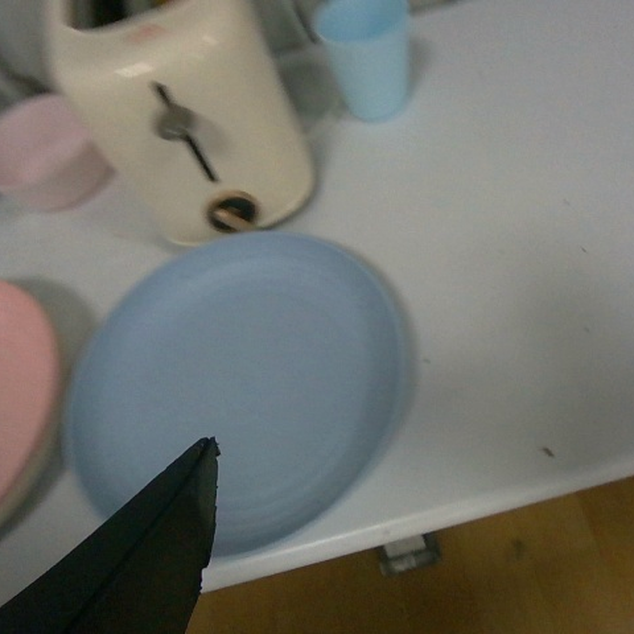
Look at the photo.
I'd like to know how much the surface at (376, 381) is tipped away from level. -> 23°
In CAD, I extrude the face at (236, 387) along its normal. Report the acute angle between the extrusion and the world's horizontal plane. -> 89°
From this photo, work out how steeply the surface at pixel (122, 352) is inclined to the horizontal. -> 31°
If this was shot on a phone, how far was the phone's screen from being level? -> 34°
